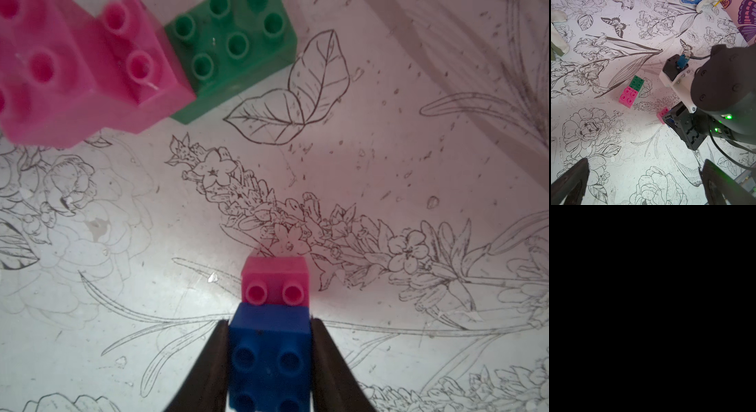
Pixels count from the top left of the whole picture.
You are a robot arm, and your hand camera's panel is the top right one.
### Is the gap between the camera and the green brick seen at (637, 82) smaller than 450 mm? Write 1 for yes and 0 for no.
1

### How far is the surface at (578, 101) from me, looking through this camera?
around 273 mm

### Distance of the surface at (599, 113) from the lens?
around 280 mm

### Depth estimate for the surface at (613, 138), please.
around 274 mm

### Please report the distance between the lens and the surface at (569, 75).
around 284 mm

